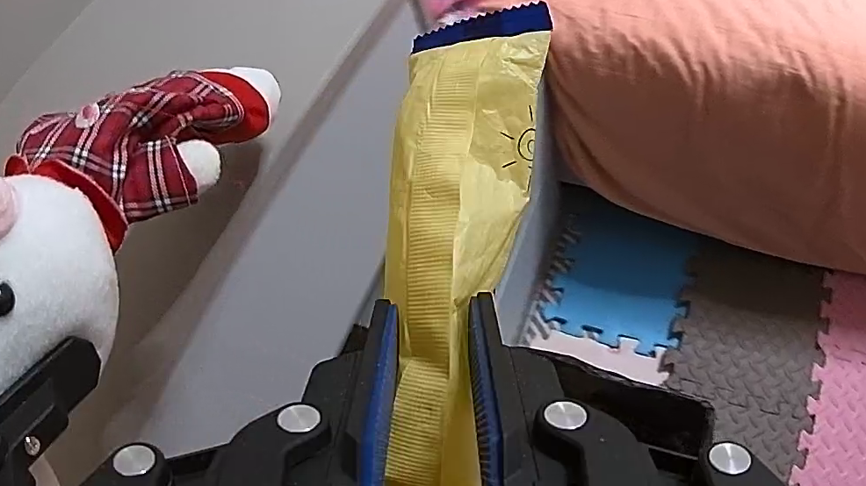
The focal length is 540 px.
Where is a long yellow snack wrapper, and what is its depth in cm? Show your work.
Pixel: (458, 204)
Edges: (385, 255), (505, 268)
Size in the image = sqrt((505 - 385)**2 + (268 - 255)**2) = 121 px
Real size ~ 3.0 cm
Distance = focal length * real size / size in the image = 540 * 3.0 / 121 = 13.4 cm
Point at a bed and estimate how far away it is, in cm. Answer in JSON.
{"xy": [827, 46], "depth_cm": 61.7}
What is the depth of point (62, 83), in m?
0.459
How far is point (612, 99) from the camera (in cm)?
76.9
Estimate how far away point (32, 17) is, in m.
0.521
